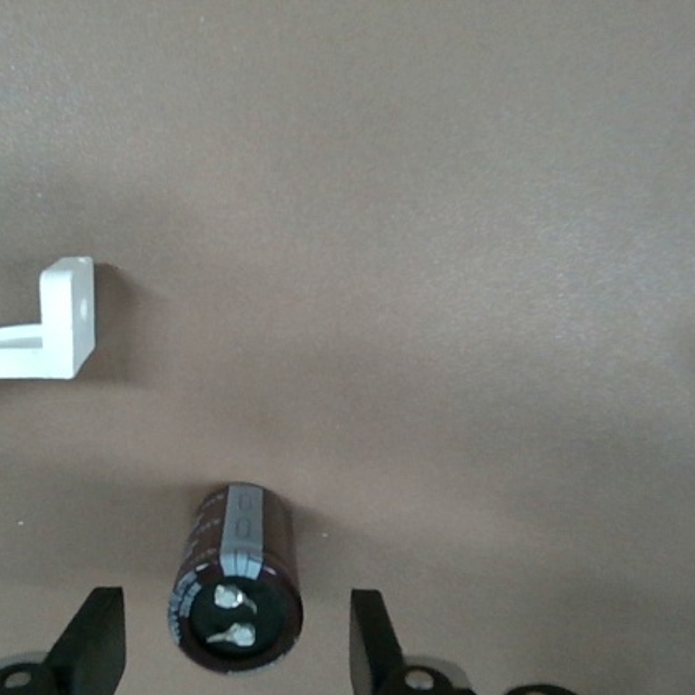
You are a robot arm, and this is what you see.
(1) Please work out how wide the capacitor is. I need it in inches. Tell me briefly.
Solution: Somewhere near 1.0 inches.
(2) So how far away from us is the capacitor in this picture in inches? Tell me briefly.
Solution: 5.5 inches, roughly.
